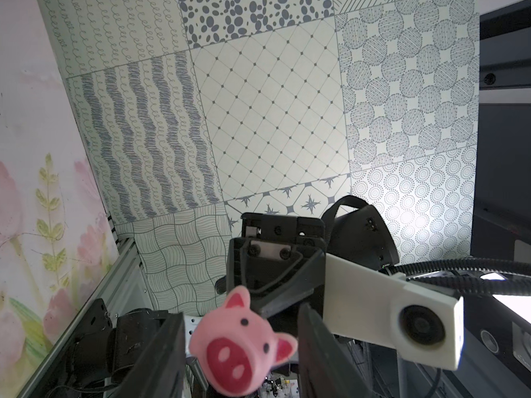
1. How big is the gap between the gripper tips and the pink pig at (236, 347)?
About 6 millimetres
